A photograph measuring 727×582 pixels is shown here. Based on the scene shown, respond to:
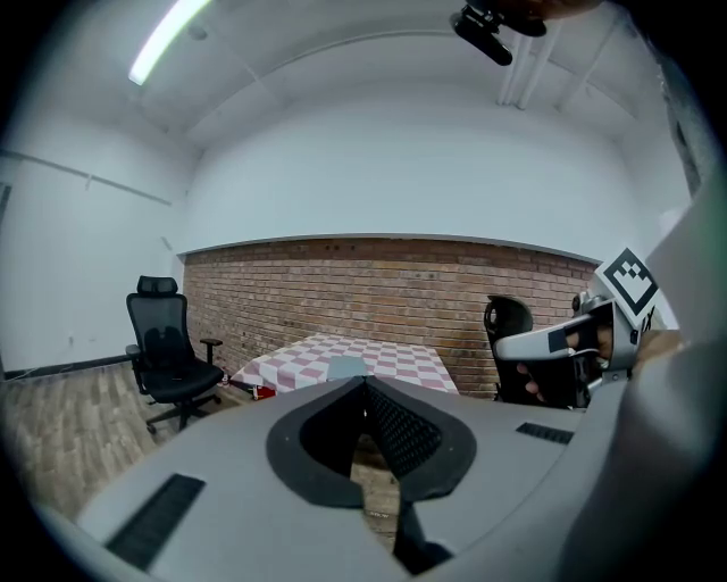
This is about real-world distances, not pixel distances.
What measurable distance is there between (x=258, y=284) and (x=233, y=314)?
1.508 feet

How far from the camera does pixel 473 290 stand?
981 mm

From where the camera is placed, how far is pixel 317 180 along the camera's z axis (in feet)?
3.586

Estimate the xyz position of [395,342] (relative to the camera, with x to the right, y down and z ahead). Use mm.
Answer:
(215, 334, 1087)

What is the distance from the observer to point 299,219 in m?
1.120

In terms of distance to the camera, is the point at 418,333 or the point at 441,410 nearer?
the point at 441,410

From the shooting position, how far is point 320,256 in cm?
122.9

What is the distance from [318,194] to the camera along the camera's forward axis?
3.570 ft

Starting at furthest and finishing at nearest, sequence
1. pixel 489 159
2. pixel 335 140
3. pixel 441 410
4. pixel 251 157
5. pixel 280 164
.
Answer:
1. pixel 251 157
2. pixel 280 164
3. pixel 335 140
4. pixel 489 159
5. pixel 441 410

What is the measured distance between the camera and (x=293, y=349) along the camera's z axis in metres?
0.824

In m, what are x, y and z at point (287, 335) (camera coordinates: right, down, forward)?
(-0.596, 0.350, 1.275)

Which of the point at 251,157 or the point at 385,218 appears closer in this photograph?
the point at 385,218

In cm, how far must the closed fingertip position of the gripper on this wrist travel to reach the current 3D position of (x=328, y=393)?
3.7

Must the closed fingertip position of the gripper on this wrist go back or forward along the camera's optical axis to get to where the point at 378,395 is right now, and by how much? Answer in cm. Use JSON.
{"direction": "back", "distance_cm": 2.1}

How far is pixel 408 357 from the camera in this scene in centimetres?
83.0

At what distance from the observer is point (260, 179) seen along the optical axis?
1.238m

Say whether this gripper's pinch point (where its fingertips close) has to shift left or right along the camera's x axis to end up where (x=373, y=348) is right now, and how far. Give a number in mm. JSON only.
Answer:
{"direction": "right", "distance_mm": 50}

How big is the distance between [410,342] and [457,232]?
2.405 ft

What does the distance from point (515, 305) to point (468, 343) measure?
19.35 inches

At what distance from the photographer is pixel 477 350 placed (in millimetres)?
957

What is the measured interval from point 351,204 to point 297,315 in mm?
894

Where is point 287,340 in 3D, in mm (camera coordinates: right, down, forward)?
(-598, 388, 1275)

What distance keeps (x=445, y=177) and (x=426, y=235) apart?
16.03 inches

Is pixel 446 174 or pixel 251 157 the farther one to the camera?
pixel 251 157

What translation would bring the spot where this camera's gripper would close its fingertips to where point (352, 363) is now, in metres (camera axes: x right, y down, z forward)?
(-0.052, 0.253, 0.592)

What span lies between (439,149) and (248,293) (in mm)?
1899

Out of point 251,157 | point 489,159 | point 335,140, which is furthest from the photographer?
point 251,157
